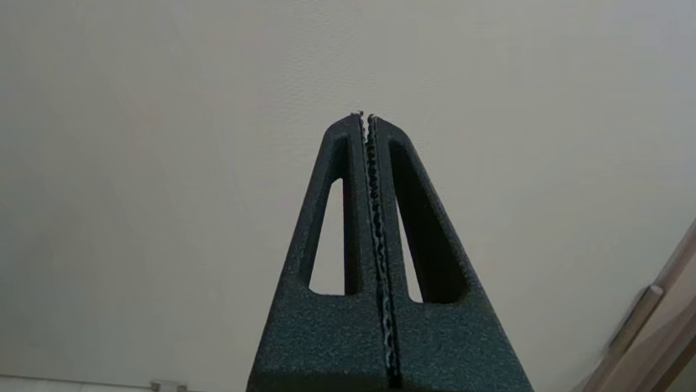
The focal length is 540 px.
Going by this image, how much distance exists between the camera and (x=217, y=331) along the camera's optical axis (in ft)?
2.378

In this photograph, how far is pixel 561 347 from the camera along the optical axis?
0.734 m

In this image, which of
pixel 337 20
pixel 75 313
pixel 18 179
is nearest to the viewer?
pixel 337 20

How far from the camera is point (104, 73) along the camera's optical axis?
477 millimetres

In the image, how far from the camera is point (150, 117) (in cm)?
50.7

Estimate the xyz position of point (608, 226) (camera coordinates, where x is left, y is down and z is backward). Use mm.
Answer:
(-275, 31, -586)

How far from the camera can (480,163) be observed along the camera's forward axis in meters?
0.537

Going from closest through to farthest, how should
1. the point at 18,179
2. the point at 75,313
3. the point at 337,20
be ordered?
the point at 337,20 < the point at 18,179 < the point at 75,313

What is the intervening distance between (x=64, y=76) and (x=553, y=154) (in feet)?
1.552

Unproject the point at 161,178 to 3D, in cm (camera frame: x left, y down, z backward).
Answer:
(19.8, -1.9, -55.4)

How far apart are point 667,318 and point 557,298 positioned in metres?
0.127

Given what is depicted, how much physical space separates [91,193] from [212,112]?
0.182m

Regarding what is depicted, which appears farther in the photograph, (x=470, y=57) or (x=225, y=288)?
(x=225, y=288)

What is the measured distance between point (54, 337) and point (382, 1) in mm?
651

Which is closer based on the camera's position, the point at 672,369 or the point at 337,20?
the point at 337,20

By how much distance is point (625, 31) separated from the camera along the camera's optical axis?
1.462 ft

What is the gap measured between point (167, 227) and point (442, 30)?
0.368 meters

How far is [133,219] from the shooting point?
59.3cm

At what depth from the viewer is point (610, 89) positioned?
1.579ft

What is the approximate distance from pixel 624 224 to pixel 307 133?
1.146 ft

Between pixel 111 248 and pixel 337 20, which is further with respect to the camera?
pixel 111 248

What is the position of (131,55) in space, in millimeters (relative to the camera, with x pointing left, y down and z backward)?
(197, -127, -465)

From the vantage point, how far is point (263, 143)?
526 mm
